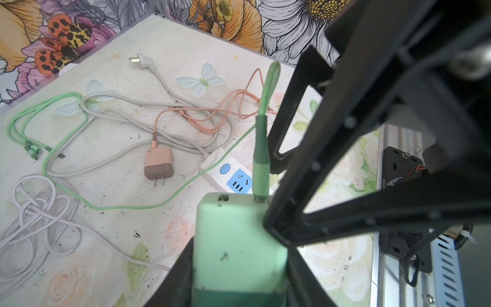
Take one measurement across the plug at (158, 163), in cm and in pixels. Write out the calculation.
True size ~ 5.0 cm
Edge pixels: (158, 147), (159, 178)
Apparent size = sqrt((159 - 158)**2 + (178 - 147)**2) = 31 px
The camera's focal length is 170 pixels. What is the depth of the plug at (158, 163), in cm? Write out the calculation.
Depth = focal length * true size / apparent size = 170 * 5.0 / 31 = 27.4 cm
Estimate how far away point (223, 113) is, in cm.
37.8
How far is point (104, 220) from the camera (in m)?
0.264
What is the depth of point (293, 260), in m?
0.074
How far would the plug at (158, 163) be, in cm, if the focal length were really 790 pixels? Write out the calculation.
Depth = focal length * true size / apparent size = 790 * 5.0 / 31 = 127.4 cm
